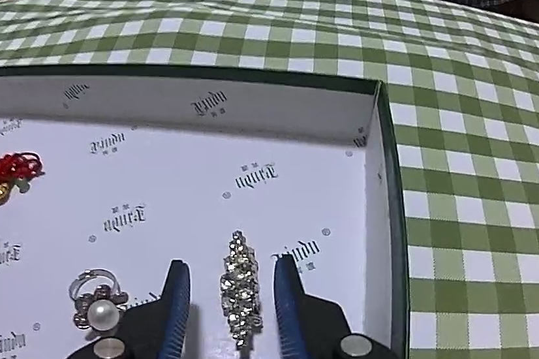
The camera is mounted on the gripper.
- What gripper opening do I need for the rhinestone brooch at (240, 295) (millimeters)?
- roughly 14 mm
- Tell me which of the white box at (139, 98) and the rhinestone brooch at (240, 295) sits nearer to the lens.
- the rhinestone brooch
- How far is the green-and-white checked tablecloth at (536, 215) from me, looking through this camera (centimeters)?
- roughly 14.9 cm
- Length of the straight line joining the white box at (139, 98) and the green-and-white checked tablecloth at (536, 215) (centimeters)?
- roughly 20.4 cm
